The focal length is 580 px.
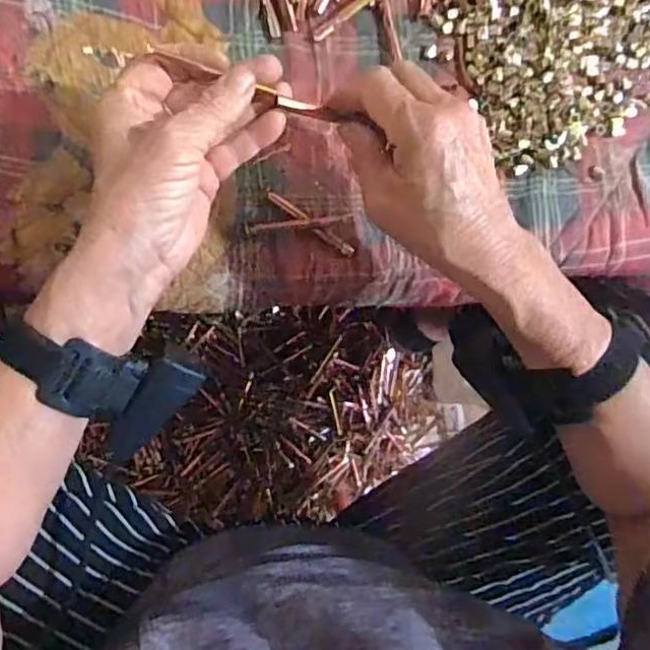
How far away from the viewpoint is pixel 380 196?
31.8cm

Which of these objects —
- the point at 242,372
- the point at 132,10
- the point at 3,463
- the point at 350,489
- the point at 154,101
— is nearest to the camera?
the point at 3,463

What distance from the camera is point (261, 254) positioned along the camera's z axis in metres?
0.405

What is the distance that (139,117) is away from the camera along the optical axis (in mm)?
296

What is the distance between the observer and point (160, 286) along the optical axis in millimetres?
309

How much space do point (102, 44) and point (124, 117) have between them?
13.4cm

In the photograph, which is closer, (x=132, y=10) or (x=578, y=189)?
(x=132, y=10)

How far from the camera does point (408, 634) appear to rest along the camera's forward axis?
0.989 ft

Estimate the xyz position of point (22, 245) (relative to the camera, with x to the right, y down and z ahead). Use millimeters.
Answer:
(-194, -51, 372)

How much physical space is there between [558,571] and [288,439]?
372 mm

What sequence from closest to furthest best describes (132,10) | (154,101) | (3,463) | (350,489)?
(3,463), (154,101), (132,10), (350,489)

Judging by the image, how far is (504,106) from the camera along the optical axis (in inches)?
16.70

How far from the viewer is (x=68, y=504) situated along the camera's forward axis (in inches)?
14.87

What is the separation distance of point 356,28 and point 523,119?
0.135m

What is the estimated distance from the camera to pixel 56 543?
14.68 inches

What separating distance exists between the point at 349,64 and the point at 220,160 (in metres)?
0.142

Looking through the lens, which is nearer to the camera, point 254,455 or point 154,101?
point 154,101

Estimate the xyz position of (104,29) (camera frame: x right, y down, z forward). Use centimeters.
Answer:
(-14.7, -19.7, 38.8)

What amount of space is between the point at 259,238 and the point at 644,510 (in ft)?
0.945

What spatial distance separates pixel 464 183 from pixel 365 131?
7.0cm

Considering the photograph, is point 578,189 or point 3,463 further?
point 578,189

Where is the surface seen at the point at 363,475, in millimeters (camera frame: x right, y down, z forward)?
(54, 215, 831)

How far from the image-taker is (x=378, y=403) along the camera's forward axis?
0.813 meters
